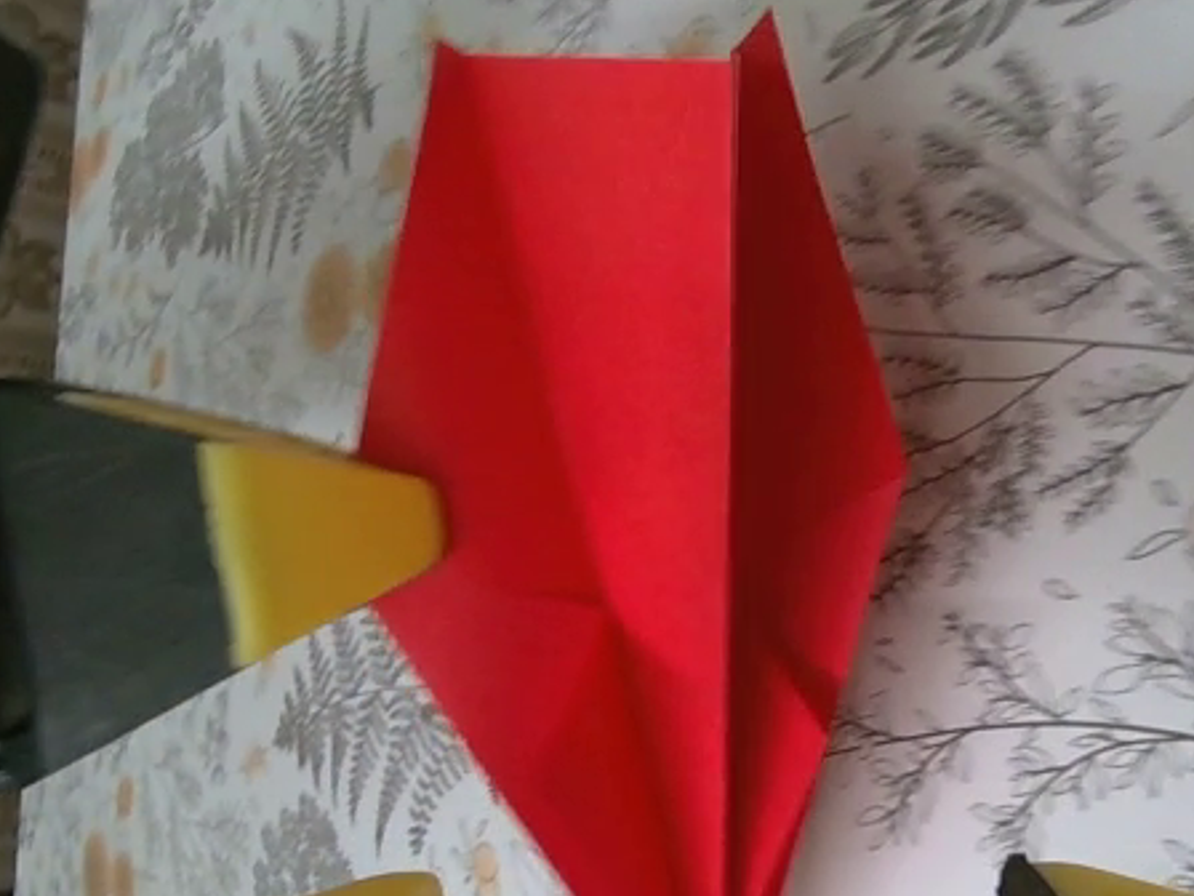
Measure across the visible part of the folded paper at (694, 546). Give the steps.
Physical span: about 7.6 cm
Edge pixels: (439, 499), (872, 580)
Apparent span = sqrt((872 - 439)^2 + (580 - 499)^2) = 441 px
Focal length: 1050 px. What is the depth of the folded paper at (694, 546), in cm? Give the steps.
Depth = focal length * physical span / apparent span = 1050 * 7.6 / 441 = 18.1 cm
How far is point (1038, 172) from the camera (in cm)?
18.6
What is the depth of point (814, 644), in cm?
17.3
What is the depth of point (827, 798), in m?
0.21
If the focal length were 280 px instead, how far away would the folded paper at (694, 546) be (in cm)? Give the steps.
Depth = focal length * physical span / apparent span = 280 * 7.6 / 441 = 4.8 cm
